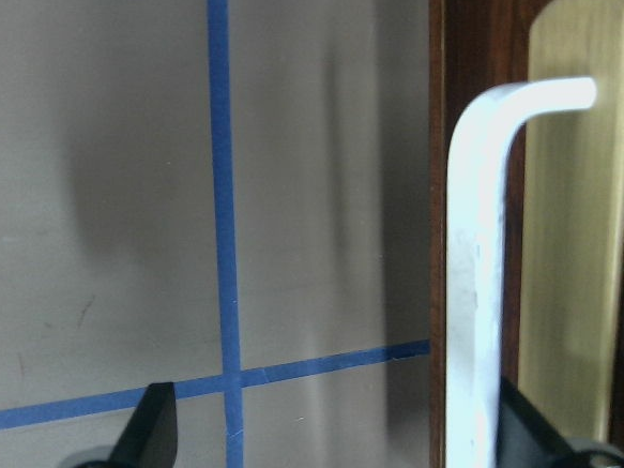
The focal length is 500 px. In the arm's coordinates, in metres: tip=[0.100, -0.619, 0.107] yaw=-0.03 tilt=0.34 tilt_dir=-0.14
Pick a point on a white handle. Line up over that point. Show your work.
White handle: at (489, 124)
Where the gripper would land: (238, 291)
Offset right in the image ≈ 0.037 m
Offset up in the image ≈ 0.083 m
Image right, in the arm's axes = (cos(yaw), sin(yaw)) = (cos(-0.03), sin(-0.03)) = (1.000, -0.030)
Image up, in the arm's axes = (-sin(yaw), cos(yaw)) = (0.030, 1.000)
Move = offset right × image right + offset up × image up = 0.037 × (1.000, -0.030) + 0.083 × (0.030, 1.000) = (0.039, 0.082) m
New position = tip + move = (0.100, -0.619) + (0.039, 0.082) = (0.139, -0.537) m
Length of the move = √(0.039² + 0.082²) = 0.091 m
Lined up before moving (within 0.02 m)? 0.091 ≥ 0.02, so no
